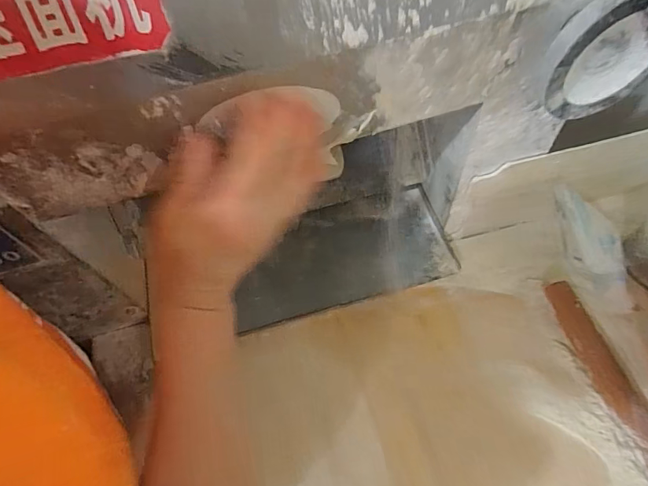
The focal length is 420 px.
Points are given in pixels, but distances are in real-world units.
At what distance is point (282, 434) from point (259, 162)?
0.299 metres

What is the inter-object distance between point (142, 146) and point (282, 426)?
1.020 ft

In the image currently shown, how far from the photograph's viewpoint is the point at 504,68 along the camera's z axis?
321mm

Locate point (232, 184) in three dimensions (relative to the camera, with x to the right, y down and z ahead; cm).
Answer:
(-6.0, -3.8, 27.9)

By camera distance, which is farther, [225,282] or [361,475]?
[361,475]

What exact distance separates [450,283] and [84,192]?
0.390 meters

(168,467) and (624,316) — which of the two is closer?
(168,467)

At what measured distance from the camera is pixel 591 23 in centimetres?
25.4

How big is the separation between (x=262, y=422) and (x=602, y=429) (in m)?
0.344

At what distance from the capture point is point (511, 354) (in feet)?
1.532

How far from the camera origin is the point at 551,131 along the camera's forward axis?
405mm

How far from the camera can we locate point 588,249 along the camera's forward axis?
17.46 inches

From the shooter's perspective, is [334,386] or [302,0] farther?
[334,386]

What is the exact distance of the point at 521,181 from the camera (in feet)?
1.543

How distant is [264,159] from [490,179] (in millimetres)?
275

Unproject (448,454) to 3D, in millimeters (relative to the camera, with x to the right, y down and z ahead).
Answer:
(125, 212, 422)

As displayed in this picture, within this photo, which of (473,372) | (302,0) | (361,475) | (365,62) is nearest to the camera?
(302,0)

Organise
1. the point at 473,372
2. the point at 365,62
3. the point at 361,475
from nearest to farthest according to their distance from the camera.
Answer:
the point at 365,62 < the point at 361,475 < the point at 473,372

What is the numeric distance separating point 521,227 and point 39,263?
0.533 meters

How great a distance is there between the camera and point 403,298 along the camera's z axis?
1.655 ft

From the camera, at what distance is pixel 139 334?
1.654ft

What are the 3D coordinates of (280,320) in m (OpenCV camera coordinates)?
(-0.051, 0.091, 0.498)

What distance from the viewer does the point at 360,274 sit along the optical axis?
0.520 metres
